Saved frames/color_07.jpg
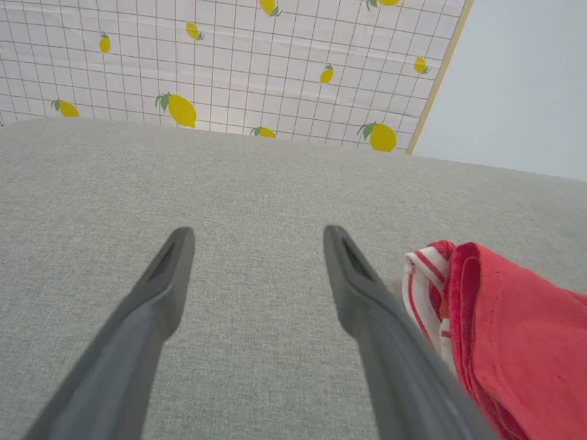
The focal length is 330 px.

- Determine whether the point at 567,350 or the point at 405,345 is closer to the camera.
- the point at 405,345
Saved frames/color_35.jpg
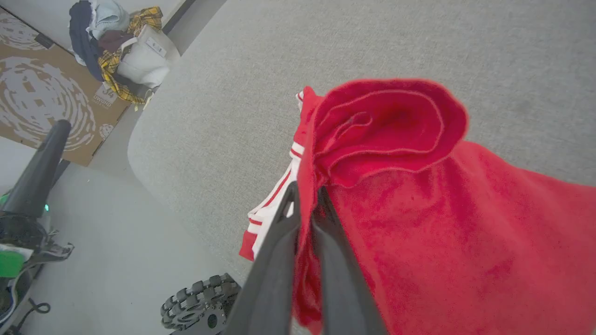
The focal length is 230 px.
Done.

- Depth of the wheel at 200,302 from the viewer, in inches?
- 17.9 inches
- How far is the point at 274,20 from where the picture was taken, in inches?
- 14.3 inches
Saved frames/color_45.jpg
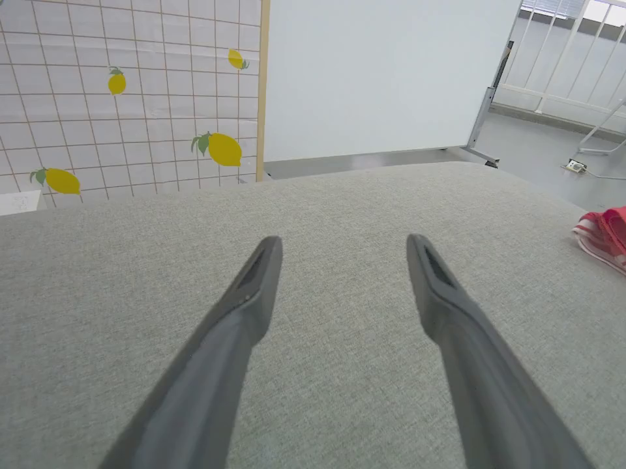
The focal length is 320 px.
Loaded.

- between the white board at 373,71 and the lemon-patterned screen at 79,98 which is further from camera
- the white board
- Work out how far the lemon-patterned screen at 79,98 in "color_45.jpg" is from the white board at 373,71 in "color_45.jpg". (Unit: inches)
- 33.0 inches
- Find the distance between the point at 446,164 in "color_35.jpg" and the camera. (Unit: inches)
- 6.1 inches
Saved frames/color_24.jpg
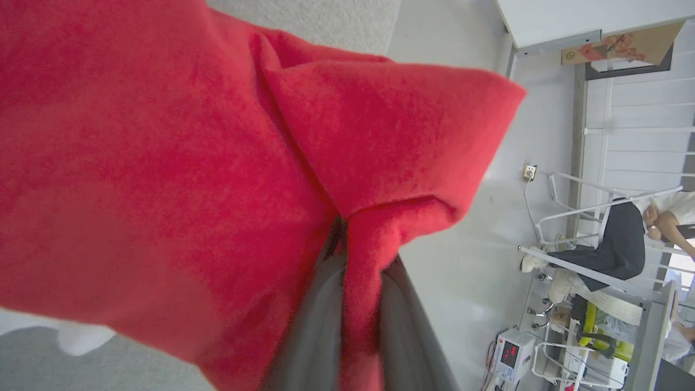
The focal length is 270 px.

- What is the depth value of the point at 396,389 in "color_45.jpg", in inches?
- 6.1 inches
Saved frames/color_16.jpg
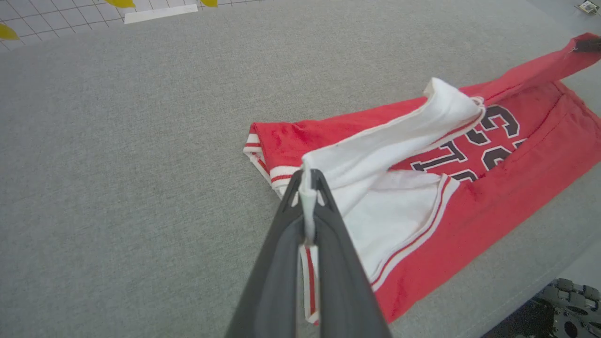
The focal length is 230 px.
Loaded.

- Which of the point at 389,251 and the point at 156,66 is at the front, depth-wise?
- the point at 389,251
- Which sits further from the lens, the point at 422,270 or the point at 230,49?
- the point at 230,49
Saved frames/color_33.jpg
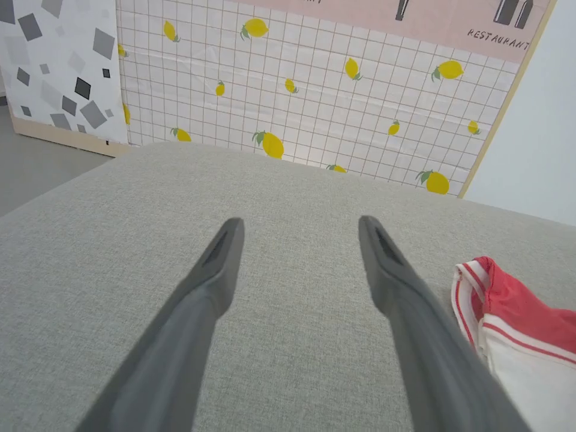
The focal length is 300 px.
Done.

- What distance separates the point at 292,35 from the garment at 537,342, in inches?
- 36.0 inches
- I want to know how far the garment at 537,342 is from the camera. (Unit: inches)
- 8.8 inches
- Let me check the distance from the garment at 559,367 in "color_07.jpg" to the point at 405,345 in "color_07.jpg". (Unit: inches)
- 7.3 inches
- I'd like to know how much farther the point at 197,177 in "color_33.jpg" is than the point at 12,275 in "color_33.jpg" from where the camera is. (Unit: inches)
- 6.8 inches
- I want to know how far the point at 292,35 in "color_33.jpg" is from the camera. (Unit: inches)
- 33.5 inches
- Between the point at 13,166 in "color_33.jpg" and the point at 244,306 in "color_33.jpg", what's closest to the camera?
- the point at 244,306 in "color_33.jpg"
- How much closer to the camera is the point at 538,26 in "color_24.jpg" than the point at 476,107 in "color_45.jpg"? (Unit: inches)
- 16.2 inches
